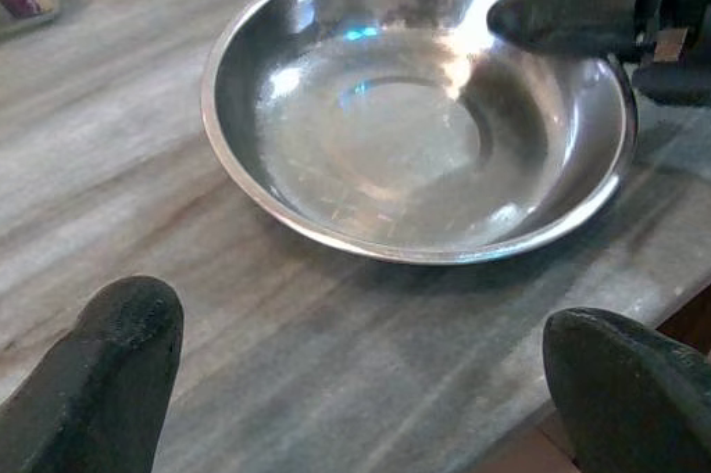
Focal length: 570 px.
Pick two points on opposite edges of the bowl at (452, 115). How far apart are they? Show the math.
Actual size ≈ 15.8 cm
Edge pixels: (203, 84), (633, 138)
Apparent size = √((633 − 203)² + (138 − 84)²) = 433 px
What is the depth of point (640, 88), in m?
0.218
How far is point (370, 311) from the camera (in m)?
0.188
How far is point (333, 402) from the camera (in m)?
0.166
